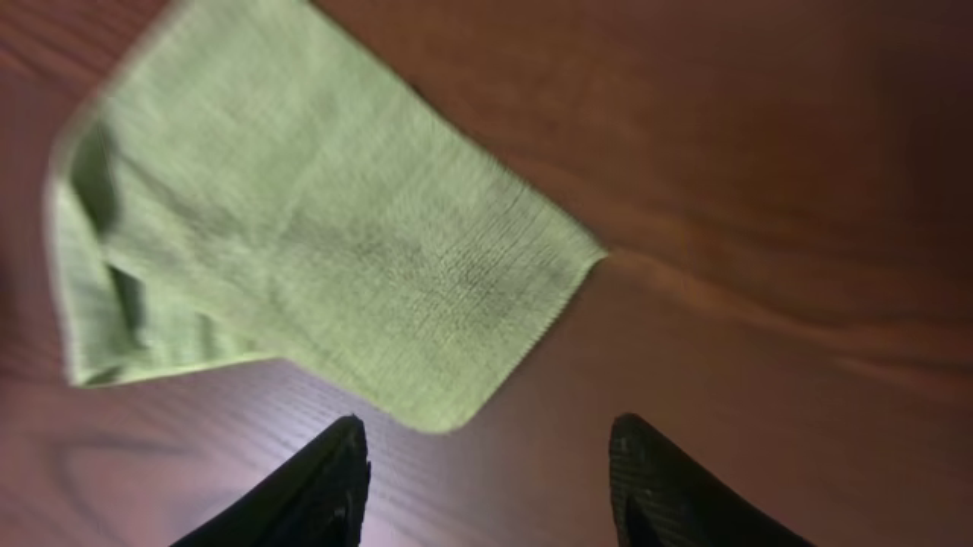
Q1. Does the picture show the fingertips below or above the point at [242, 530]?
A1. above

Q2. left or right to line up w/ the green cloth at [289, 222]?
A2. left

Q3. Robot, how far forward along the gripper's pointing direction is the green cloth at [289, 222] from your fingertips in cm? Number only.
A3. 20.0

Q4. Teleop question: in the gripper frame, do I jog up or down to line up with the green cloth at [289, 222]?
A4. down

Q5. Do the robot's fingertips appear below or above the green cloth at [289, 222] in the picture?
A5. below

